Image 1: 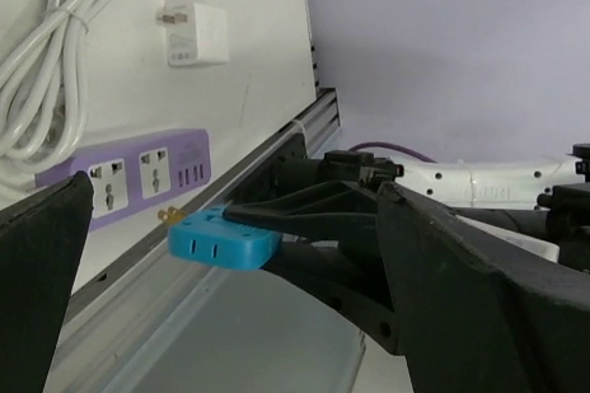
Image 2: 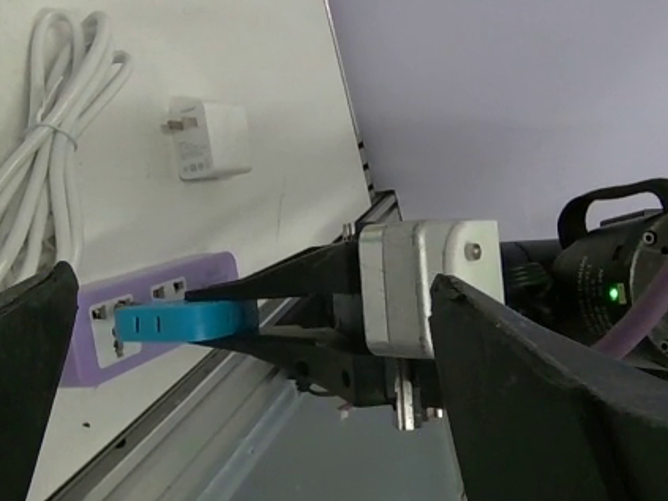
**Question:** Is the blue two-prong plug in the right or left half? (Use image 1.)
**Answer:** left

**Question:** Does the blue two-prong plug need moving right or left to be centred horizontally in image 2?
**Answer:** right

